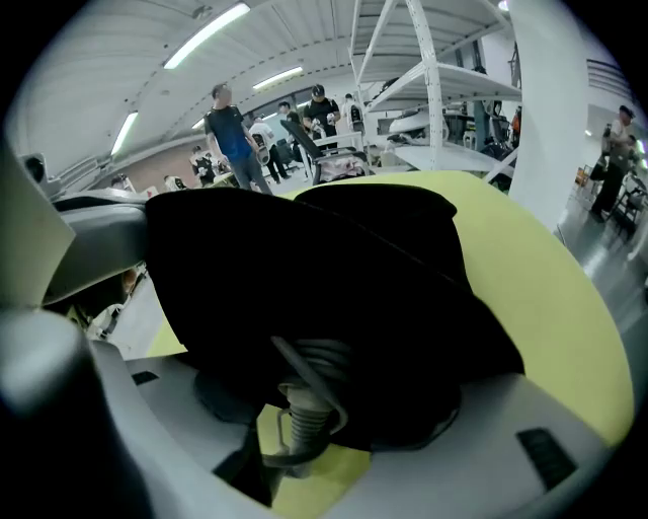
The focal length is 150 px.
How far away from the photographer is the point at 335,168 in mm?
1098

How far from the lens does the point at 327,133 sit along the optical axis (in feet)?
6.354

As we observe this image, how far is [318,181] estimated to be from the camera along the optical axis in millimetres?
1061

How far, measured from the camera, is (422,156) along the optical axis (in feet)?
2.191

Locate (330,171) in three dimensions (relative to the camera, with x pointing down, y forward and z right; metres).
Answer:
(-0.705, 1.108, 0.053)

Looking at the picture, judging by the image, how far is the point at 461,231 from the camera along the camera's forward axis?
6.61 inches

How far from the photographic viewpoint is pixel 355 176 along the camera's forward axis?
1136 millimetres

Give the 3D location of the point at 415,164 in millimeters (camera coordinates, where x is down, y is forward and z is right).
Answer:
(-501, 649, 475)

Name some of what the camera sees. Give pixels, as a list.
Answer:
- black cloth (303, 263)

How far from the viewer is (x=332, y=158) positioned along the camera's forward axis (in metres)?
0.891

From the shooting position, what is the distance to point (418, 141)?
2.637ft
